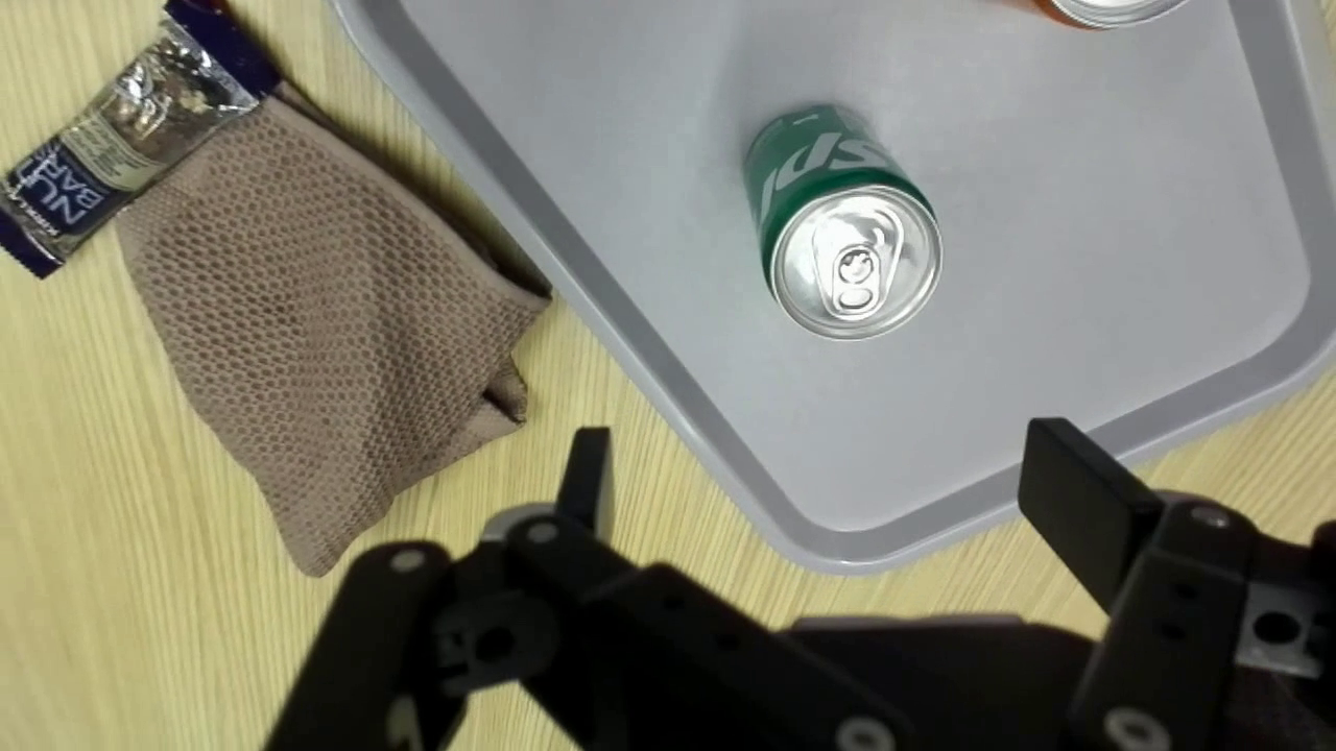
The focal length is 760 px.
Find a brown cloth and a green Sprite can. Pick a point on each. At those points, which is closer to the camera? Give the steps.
Brown cloth: pixel (340, 321), depth ≈ 32.5 cm
Green Sprite can: pixel (841, 212), depth ≈ 23.1 cm
Comparison: 23.1 < 32.5
Closer: green Sprite can
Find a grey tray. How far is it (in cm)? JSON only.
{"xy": [1115, 154], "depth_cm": 32.2}
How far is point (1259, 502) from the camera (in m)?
0.41
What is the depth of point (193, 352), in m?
0.34
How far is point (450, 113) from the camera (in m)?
0.31
